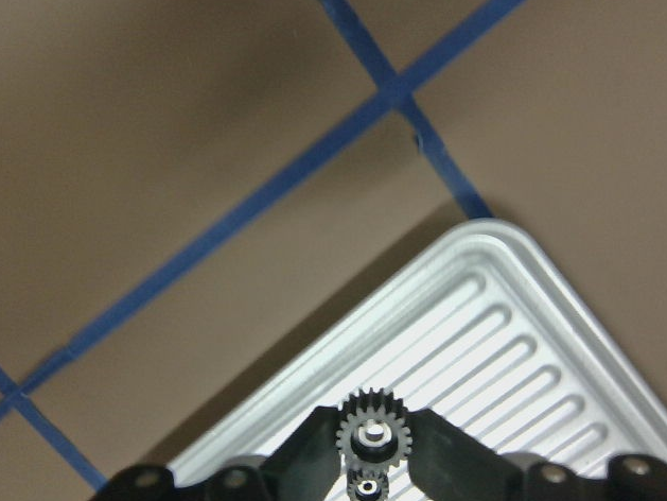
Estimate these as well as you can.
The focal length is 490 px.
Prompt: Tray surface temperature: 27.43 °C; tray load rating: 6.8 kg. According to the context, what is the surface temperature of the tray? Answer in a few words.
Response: 27.43 °C

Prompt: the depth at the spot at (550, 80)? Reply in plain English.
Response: The spot at (550, 80) sits about 21.0cm away.

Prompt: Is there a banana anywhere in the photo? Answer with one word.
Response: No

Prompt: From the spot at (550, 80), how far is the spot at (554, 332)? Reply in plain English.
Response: Roughly 11.4cm.

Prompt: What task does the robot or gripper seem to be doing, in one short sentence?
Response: It seems to be positioning its gripper over a ridged tray.

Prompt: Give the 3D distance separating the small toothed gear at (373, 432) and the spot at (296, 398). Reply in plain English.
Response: About 10.2cm apart.

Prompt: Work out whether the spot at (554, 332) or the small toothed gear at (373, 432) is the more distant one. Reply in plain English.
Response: The spot at (554, 332) is the farther one.

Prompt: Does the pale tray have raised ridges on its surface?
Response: Yes, it has ridges.

